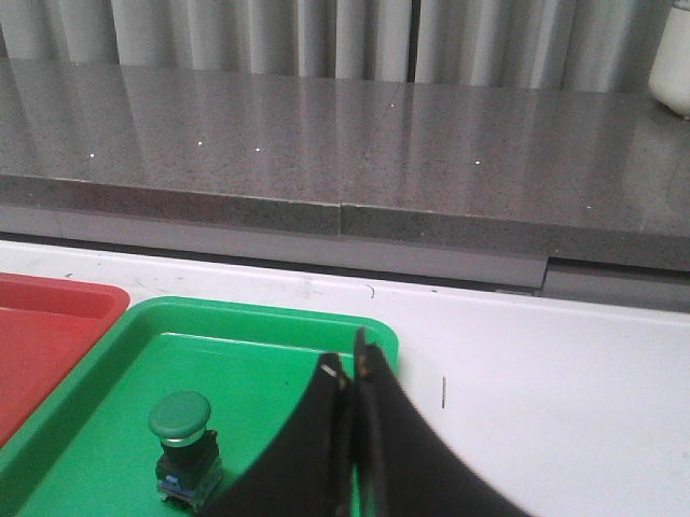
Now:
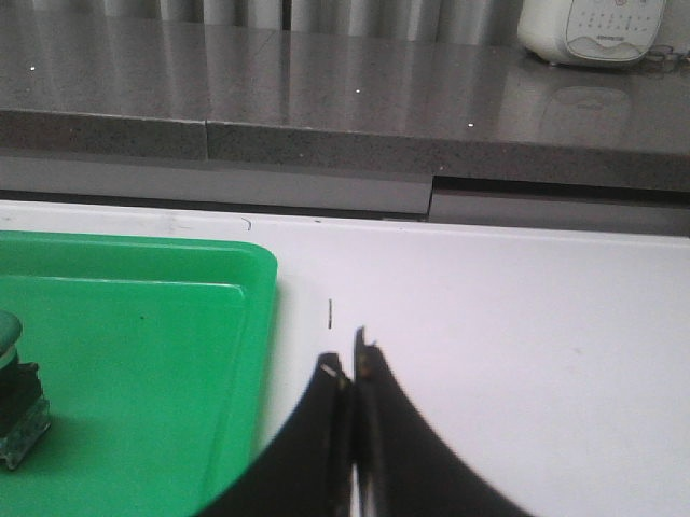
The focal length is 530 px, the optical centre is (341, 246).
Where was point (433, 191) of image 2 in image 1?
[548, 268]
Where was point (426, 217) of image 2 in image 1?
[540, 290]
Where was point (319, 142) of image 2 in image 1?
[439, 223]
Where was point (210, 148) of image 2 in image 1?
[343, 225]
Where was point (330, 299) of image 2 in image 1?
[444, 377]
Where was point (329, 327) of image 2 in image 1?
[442, 407]
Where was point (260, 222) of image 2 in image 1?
[382, 289]
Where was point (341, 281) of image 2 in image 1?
[454, 358]
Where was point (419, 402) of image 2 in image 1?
[523, 493]
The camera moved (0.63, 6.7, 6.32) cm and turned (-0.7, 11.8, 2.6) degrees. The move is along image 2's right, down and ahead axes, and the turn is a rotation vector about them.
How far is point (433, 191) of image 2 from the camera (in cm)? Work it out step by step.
Same point in image 1: (548, 268)
Lens distortion: small
Corrected for the turn = (548, 268) rotated by (0.7, -11.8, -2.6) degrees = (431, 254)
Shift in y = 254 - 191 = 63 px
Pixels from centre = 254 - 246 = 8 px
Depth = (focal length × move down - pixels from centre × move ahead) / shift = (530 × 6.7 - 8 × 6.32) / 63 = (3551 - 50.56) / 63 = 3500.44 / 63 = 55.6 cm
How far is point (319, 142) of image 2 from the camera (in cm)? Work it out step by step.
Same point in image 1: (439, 223)
Lens distortion: small
Corrected for the turn = (439, 223) rotated by (0.7, -11.8, -2.6) degrees = (328, 215)
Shift in y = 215 - 142 = 73 px
Pixels from centre = 215 - 246 = -31 px
Depth = (focal length × move down - pixels from centre × move ahead) / shift = (530 × 6.7 - (-31) × 6.32) / 73 = (3551 - (-195.92)) / 73 = 3746.92 / 73 = 51.3 cm
